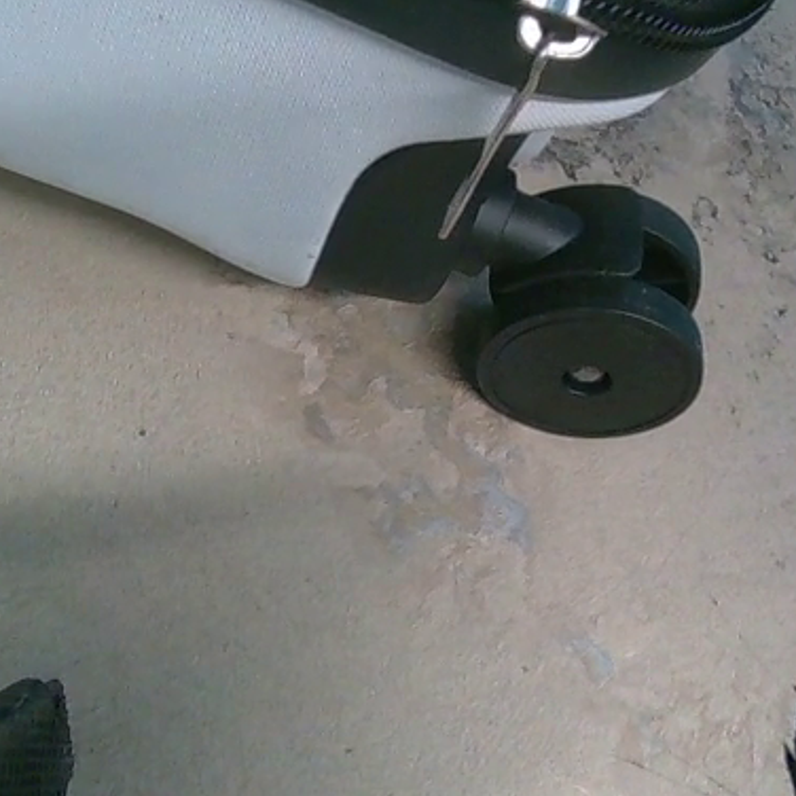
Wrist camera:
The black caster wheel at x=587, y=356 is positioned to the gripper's right.
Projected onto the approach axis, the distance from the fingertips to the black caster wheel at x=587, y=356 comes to 117 mm.
